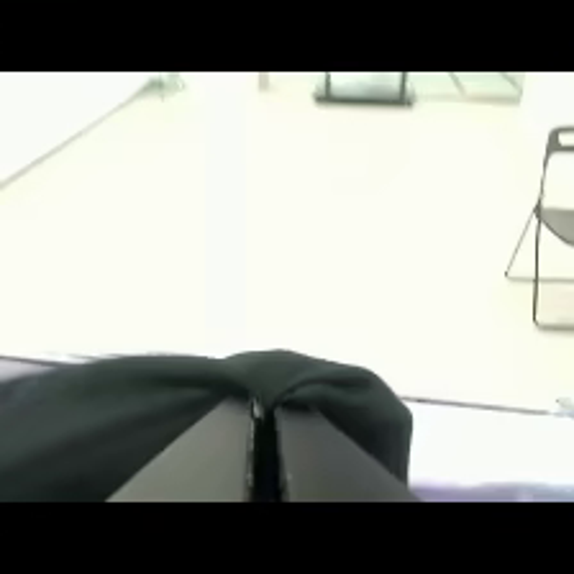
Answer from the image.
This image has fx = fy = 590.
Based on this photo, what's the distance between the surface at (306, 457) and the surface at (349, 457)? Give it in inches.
0.3 inches
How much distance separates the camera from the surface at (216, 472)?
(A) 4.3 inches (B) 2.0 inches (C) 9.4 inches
(A) 4.3 inches
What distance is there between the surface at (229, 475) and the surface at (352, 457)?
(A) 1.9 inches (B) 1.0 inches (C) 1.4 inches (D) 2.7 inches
(B) 1.0 inches
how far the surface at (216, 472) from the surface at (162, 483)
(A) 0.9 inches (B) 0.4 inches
(B) 0.4 inches
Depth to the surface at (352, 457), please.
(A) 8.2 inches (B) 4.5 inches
(B) 4.5 inches
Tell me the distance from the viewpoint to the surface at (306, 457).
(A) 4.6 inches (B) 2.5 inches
(A) 4.6 inches
